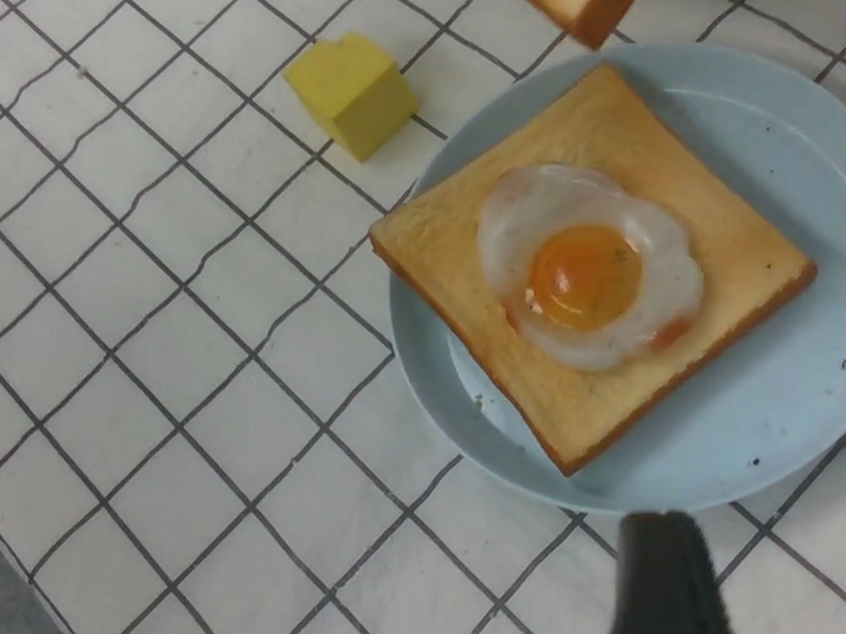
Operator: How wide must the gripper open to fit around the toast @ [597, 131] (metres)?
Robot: I'd say 0.11 metres.
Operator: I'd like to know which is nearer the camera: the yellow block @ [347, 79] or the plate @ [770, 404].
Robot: Looks like the plate.
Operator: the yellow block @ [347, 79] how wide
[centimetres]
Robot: 5 centimetres, roughly.
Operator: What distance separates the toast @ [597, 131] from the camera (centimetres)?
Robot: Looks like 43 centimetres.
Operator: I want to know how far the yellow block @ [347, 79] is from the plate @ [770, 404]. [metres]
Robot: Roughly 0.21 metres in a straight line.
